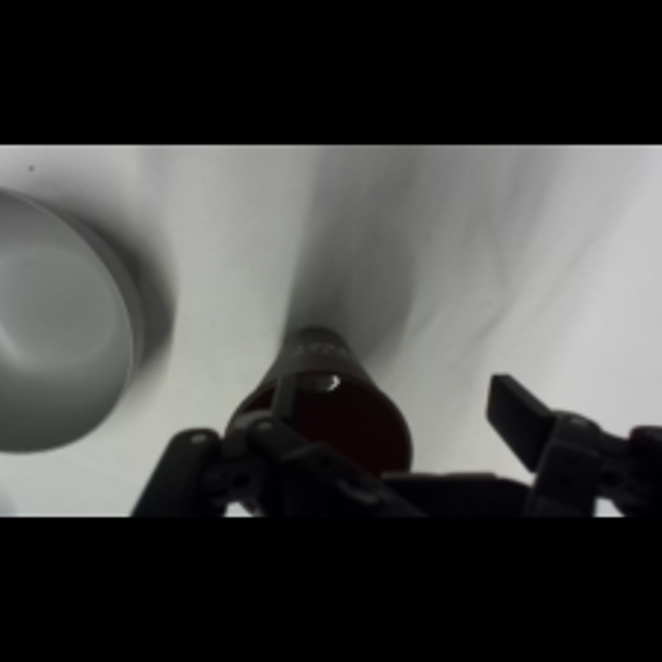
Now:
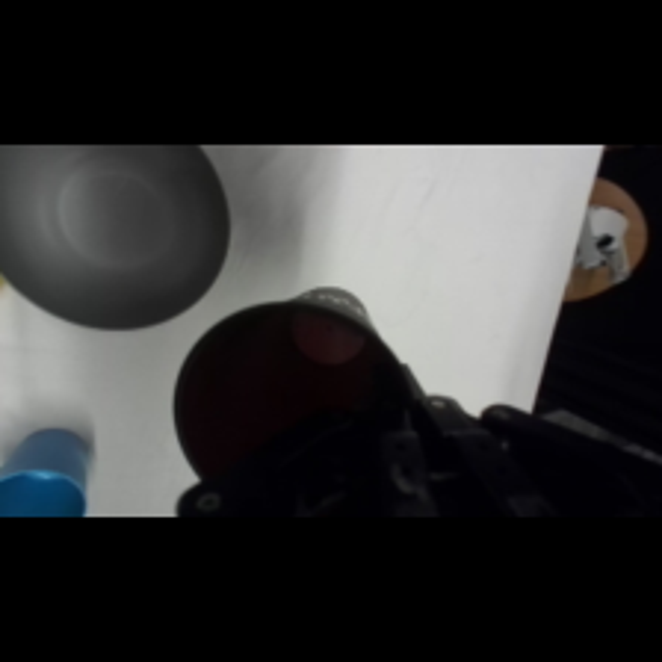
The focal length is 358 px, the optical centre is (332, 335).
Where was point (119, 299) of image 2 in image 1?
[28, 403]
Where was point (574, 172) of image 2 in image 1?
out of view
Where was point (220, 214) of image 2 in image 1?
[137, 330]
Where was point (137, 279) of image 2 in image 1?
[63, 378]
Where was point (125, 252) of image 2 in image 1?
[57, 346]
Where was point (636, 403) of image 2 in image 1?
out of view
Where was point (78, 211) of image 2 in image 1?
[11, 296]
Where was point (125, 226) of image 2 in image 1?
[60, 317]
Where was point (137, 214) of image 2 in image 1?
[74, 306]
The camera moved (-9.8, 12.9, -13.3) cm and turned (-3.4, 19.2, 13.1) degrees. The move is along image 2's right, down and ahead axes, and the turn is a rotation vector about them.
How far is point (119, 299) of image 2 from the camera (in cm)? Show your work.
Same point in image 1: (28, 403)
Lens distortion: small
Corrected for the turn = (28, 403) rotated by (3.4, -19.2, -13.1) degrees = (-224, 523)
Parallax in x = -224 - 119 = -343 px
Pixels from centre = -224 - 332 = -556 px
Depth = (focal length * move right - pixels from centre * move ahead) / parallax = (358 * (-9.8) - (-556) * (-13.3)) / (-343) = (-3508.4 - 7394.8) / (-343) = -10903.2 / (-343) = 31.8 cm
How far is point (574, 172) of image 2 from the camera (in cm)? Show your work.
Same point in image 1: out of view, so can't triangulate
Depth by eye ~ 54.2 cm
